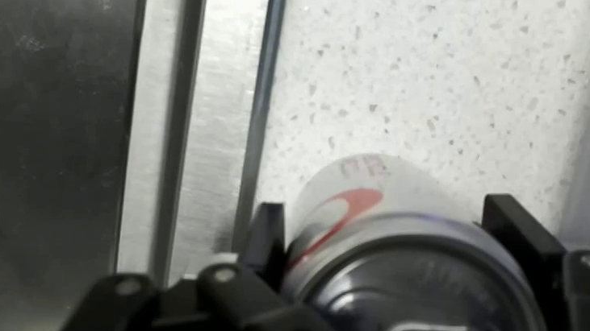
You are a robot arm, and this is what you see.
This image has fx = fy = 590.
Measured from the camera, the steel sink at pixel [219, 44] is 20.9 cm away.
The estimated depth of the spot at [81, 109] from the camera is 35.3 cm.
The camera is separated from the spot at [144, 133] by 22.3 cm.
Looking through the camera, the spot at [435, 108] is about 21.3 cm away.
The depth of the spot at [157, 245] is 22.8 cm.
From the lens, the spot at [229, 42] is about 20.9 cm away.
